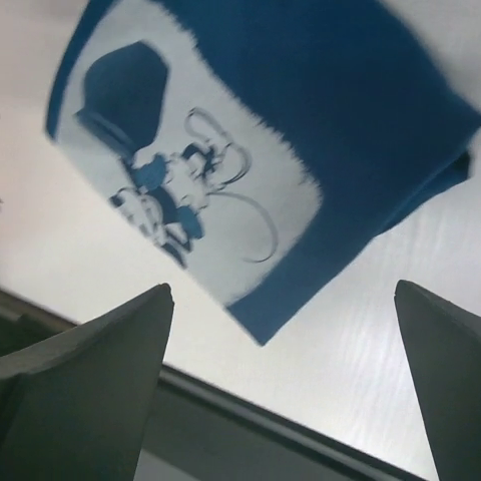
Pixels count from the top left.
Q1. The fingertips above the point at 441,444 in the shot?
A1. Yes

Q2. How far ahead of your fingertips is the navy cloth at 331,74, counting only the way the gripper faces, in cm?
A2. 12.9 centimetres

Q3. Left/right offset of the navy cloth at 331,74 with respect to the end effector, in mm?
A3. Right 26 millimetres

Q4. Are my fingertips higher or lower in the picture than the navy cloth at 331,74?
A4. Lower

